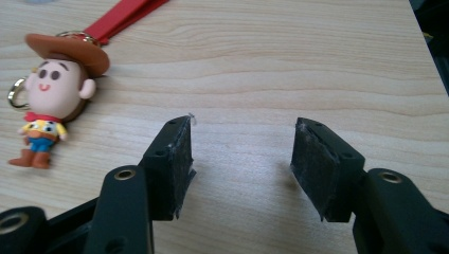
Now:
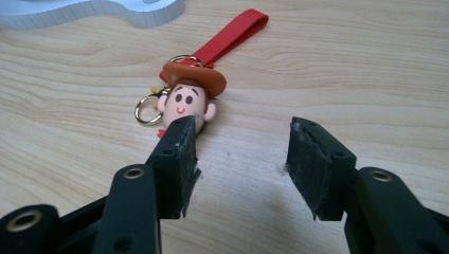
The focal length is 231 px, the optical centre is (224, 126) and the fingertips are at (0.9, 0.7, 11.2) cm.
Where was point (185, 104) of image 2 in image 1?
[50, 81]
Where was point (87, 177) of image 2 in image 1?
out of view
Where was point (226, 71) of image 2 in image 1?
[122, 47]
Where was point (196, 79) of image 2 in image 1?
[66, 53]
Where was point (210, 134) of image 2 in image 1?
[93, 114]
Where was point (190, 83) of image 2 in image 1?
[59, 57]
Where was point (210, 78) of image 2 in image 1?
[84, 51]
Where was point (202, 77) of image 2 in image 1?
[73, 50]
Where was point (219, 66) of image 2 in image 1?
[115, 41]
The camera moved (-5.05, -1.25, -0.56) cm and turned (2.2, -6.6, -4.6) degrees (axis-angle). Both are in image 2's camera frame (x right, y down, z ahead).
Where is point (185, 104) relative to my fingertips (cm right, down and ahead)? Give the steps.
Same point in image 1: (50, 81)
Lens distortion: small
With the camera's turn undone = (50, 81) rotated by (-2.2, 6.6, 4.6) degrees = (93, 81)
Shift in x = 93 - 185 = -92 px
Pixels from centre = 93 - 224 = -131 px
Depth = (focal length · move right - pixels from centre · move ahead) / shift = (231 · (-5.05) - (-131) · (-0.56)) / (-92) = (-1166.55 - 73.36) / (-92) = -1239.91 / (-92) = 13.5 cm
Right of the camera = (x - centre x) · depth / focal length = (185 - 224) · 13.5 / 231 = -2.3 cm
Down from the camera = (y - centre y) · depth / focal length = (104 - 126) · 13.5 / 231 = -1.3 cm
Offset = (right, down, depth) - fingertips = (-2.3, -1.3, 13.5) - (0.9, 0.7, 11.2) = (-3.2, -2.0, 2.3) cm
Between the fingers? no
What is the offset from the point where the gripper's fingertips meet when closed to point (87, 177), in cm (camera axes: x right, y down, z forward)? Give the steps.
Same point in image 1: out of view, so can't triangulate
Depth by eye ≈ 13.6 cm
Right of the camera = (x - centre x) · depth / focal length = (87 - 224) · 13.6 / 231 = -8.1 cm
Down from the camera = (y - centre y) · depth / focal length = (177 - 126) · 13.6 / 231 = 3.0 cm
Offset = (right, down, depth) - fingertips = (-8.1, 3.0, 13.6) - (0.9, 0.7, 11.2) = (-9.0, 2.3, 2.4) cm
Between the fingers? no
